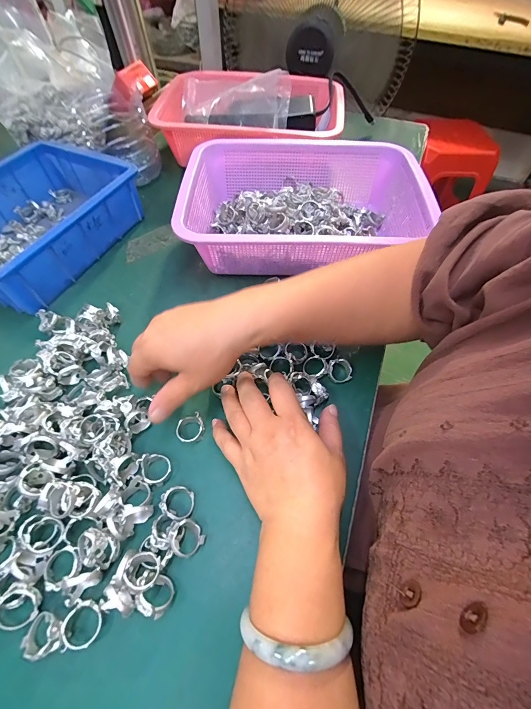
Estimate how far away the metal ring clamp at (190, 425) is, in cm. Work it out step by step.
Edge pixels: (196, 411), (196, 441)
Actual size ≈ 2.8 cm
Size in pixels = 441 − 411 = 30 px
Focal length ≈ 310 px
Depth = focal length × actual size / size in pixels = 310 × 2.8 / 30 = 28.9 cm
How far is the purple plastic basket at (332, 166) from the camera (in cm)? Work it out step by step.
Edge pixels: (172, 211), (441, 211)
Actual size ≈ 36.3 cm
Size in pixels = 441 − 172 = 269 px
Depth = focal length × actual size / size in pixels = 310 × 36.3 / 269 = 41.8 cm
